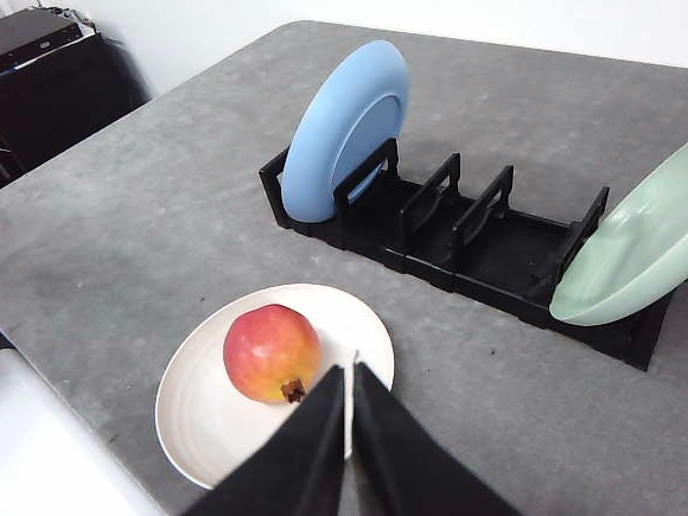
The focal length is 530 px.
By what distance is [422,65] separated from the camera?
0.847 metres

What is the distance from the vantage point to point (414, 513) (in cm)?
6.9

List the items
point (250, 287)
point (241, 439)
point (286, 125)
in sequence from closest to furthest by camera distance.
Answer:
1. point (241, 439)
2. point (250, 287)
3. point (286, 125)

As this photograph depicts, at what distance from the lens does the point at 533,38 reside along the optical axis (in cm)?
80.7

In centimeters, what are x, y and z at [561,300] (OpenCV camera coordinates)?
(17.6, 3.5, 43.5)

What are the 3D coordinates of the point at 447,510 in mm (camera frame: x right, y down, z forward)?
(13, 32, 69)

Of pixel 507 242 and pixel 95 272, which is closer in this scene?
pixel 507 242

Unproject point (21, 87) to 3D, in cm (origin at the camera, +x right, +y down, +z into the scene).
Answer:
(-88.0, -46.8, 147.5)

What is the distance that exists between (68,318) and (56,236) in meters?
0.166

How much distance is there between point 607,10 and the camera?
71.6cm

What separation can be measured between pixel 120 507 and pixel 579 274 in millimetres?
412

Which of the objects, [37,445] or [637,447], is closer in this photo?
[637,447]

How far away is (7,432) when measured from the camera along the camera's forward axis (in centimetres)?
48.7

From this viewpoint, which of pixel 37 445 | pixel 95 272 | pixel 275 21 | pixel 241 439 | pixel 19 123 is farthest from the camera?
pixel 19 123

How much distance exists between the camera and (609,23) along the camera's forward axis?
0.726 m

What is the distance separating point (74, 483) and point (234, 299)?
209mm

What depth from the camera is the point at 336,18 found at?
1.022 metres

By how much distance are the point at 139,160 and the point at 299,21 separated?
0.489 m

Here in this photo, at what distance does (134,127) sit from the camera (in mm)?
882

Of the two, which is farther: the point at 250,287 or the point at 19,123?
the point at 19,123

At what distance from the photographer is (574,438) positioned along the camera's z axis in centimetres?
38.7

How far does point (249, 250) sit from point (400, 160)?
0.223 metres

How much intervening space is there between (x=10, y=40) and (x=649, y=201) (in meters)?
1.657
